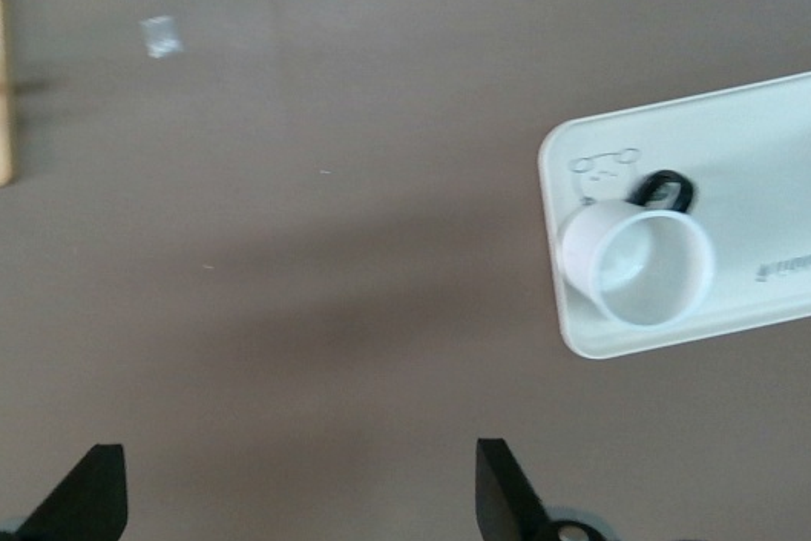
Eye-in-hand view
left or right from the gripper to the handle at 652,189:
right
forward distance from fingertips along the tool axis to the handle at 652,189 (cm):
34.4
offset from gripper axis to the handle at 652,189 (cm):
right by 27.2, up by 6.7
